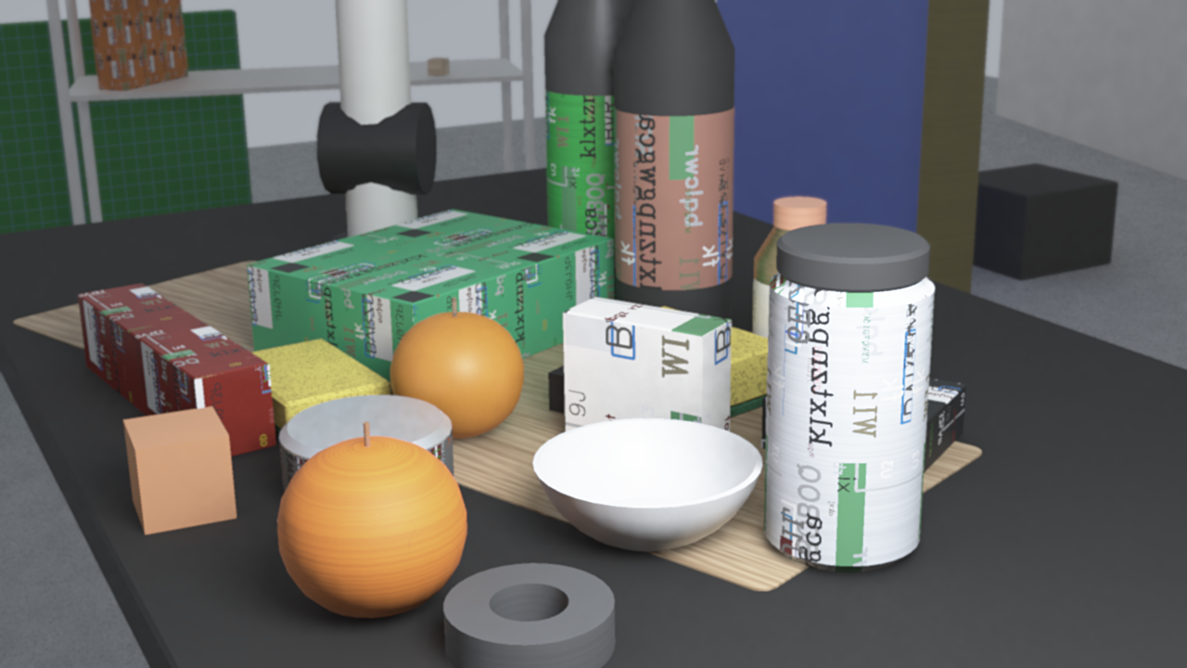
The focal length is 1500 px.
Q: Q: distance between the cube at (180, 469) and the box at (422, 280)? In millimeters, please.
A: 235 mm
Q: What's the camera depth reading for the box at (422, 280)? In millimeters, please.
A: 899 mm
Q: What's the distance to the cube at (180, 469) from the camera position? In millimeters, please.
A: 705 mm
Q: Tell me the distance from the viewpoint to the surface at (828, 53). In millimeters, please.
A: 3428 mm
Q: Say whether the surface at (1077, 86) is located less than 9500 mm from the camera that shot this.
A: yep
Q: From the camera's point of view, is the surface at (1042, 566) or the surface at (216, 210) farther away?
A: the surface at (216, 210)
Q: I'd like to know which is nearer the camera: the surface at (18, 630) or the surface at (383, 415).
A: the surface at (383, 415)
